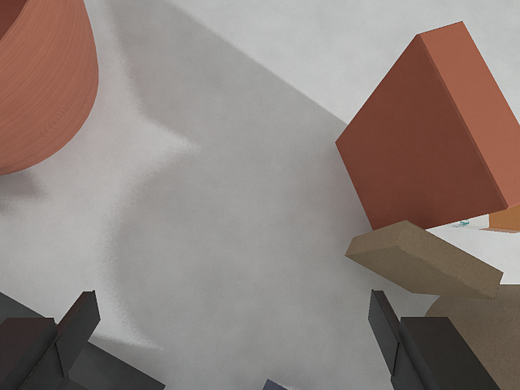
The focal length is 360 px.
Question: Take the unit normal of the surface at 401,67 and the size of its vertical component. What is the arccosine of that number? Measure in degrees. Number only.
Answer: 90

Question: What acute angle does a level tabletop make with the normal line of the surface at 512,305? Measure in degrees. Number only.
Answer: 1

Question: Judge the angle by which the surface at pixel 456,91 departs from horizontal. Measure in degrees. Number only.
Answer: 0

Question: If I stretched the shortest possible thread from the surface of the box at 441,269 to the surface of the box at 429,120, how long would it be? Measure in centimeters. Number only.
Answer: 0.6

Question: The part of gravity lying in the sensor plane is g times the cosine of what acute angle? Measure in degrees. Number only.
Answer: 76

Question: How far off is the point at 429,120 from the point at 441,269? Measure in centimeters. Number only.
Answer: 7.0

